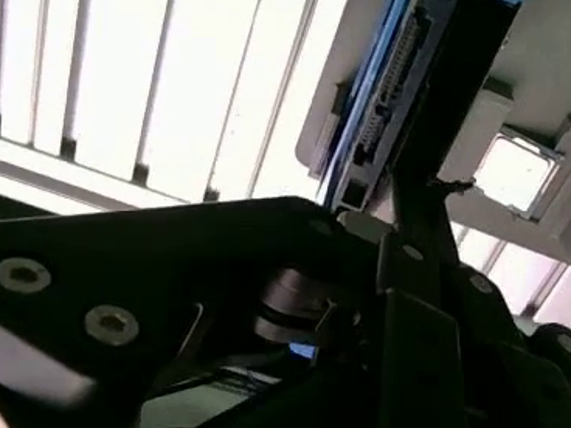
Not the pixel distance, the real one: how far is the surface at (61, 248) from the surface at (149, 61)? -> 24.0 cm.
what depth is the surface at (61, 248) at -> 8.9 cm.
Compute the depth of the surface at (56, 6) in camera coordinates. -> 30.8 cm.
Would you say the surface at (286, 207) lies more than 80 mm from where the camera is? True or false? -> True.
